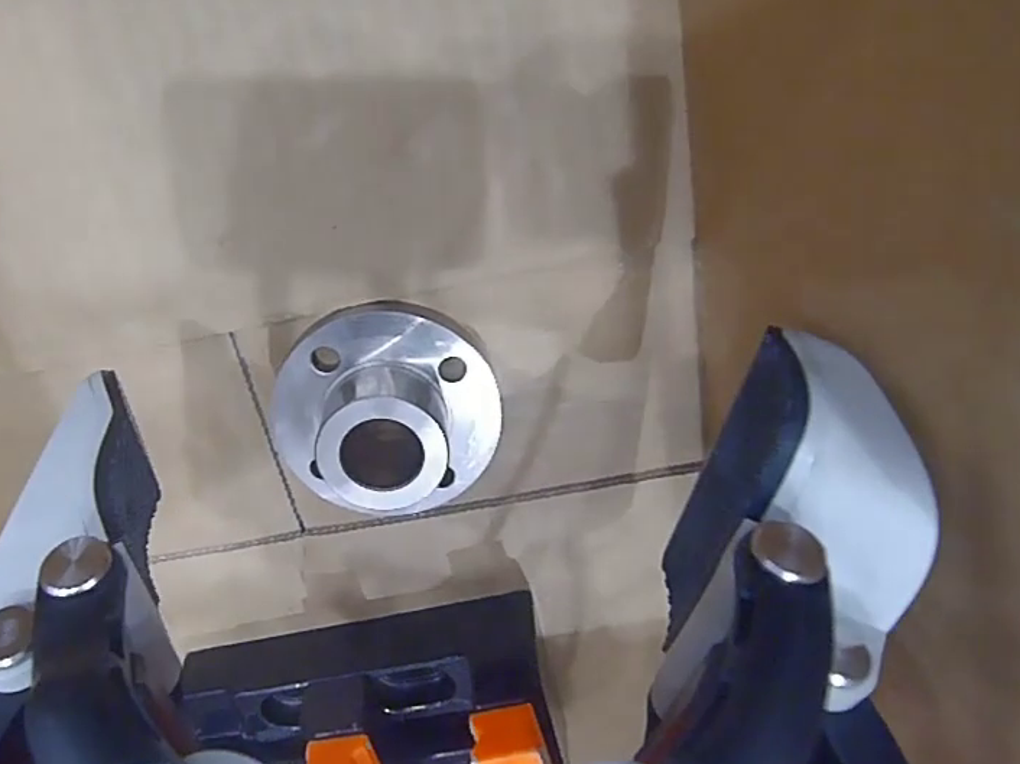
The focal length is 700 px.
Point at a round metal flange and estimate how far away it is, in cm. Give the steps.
Pixel: (386, 397)
Edges: (275, 387), (498, 431)
Size in pixels = sqrt((498 - 275)^2 + (431 - 387)^2) = 227 px
Actual size: about 5.5 cm
Depth = focal length * actual size / size in pixels = 700 * 5.5 / 227 = 17.0 cm
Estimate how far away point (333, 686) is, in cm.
19.6
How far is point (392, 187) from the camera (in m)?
0.155
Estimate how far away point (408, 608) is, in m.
0.207
